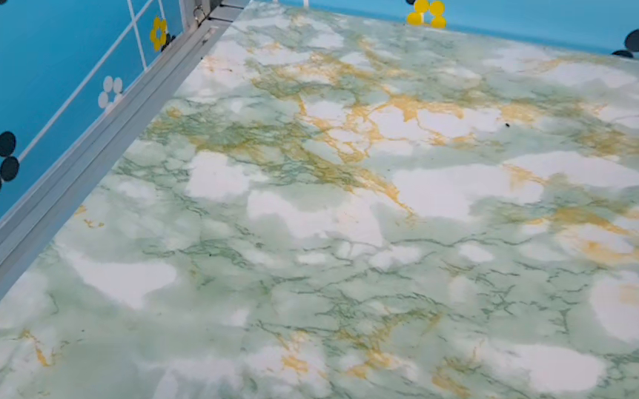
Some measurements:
depth reading for pixel [217, 356] (cm) = 24.0
distance camera to pixel [278, 303] (cm) = 26.2
pixel [457, 39] depth (cm) = 45.1
